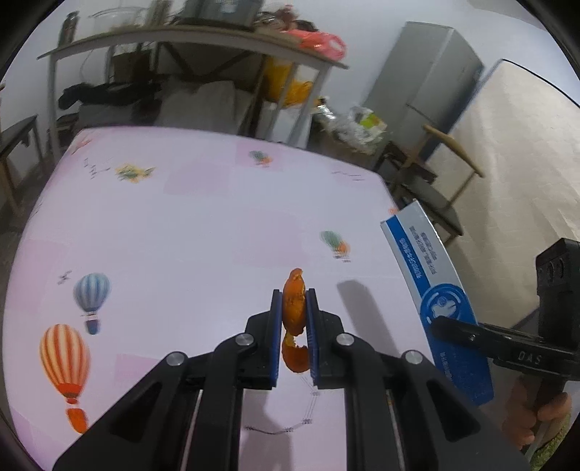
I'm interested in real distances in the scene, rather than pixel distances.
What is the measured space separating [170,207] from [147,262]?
0.279 ft

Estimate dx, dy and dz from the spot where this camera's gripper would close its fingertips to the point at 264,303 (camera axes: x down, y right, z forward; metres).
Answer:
(0.023, -0.025, 0.078)

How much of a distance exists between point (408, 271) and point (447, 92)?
1.93 m

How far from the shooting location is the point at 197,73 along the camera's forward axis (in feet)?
3.68

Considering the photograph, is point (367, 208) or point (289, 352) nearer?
point (289, 352)

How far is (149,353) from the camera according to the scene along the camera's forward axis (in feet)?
0.45

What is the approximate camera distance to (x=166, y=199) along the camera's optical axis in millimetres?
252

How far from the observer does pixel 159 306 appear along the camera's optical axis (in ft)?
0.55

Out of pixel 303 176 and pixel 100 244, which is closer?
pixel 100 244

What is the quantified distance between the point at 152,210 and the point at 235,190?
12.1 centimetres

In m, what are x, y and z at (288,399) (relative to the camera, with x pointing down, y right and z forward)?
(0.129, -0.002, 0.153)

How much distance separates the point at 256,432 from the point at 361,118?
2.10 meters

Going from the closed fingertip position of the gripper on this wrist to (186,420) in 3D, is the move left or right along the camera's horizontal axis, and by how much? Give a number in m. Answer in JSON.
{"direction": "left", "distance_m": 0.034}

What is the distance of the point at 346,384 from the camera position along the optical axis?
6.3 cm

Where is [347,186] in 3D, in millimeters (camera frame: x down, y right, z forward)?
(-114, 114, 430)

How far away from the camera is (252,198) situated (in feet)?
1.01

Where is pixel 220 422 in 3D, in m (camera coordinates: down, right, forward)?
(0.046, -0.018, 0.042)

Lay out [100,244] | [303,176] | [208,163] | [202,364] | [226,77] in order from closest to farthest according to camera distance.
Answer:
[202,364], [100,244], [208,163], [303,176], [226,77]

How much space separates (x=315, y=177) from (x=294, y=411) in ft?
1.23

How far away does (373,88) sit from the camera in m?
1.64

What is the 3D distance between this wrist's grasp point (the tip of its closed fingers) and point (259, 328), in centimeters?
4.4

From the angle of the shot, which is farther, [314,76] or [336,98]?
[336,98]

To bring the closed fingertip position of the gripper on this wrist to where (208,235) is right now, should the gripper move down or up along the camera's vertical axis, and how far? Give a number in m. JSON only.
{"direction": "up", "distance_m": 0.044}

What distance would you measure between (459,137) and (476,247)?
34.55 inches

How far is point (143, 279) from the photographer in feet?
0.58

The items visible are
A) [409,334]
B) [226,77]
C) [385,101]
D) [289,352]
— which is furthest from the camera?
[385,101]

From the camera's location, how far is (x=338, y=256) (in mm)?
289
